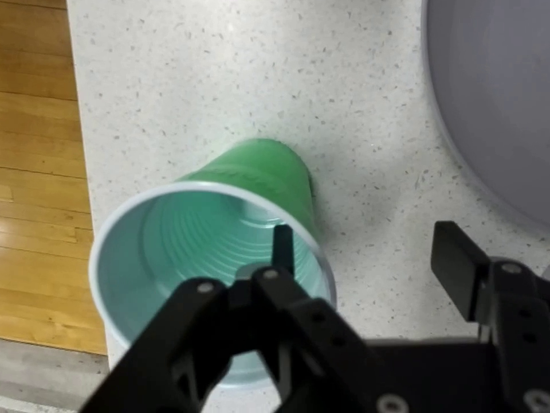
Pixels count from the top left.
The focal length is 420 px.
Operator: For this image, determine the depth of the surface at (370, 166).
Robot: Roughly 242 mm.
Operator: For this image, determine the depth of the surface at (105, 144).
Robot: Roughly 260 mm.
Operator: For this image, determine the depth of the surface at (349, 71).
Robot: Roughly 223 mm.
